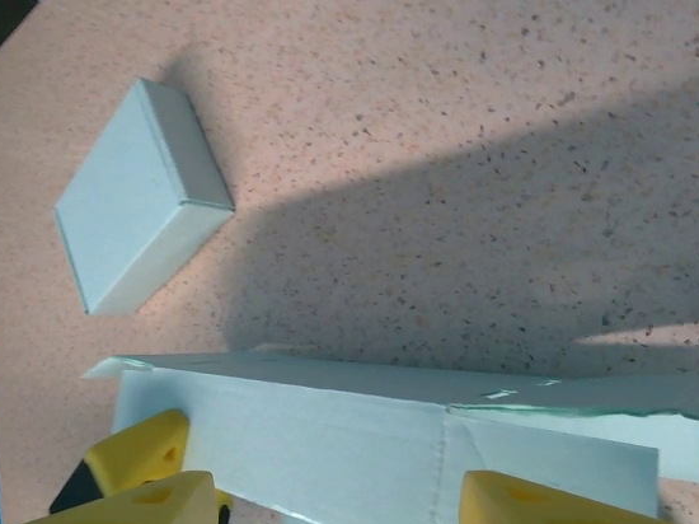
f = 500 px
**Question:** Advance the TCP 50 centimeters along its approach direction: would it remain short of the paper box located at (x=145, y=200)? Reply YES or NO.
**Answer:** NO

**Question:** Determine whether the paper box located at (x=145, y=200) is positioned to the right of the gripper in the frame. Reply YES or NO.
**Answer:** NO

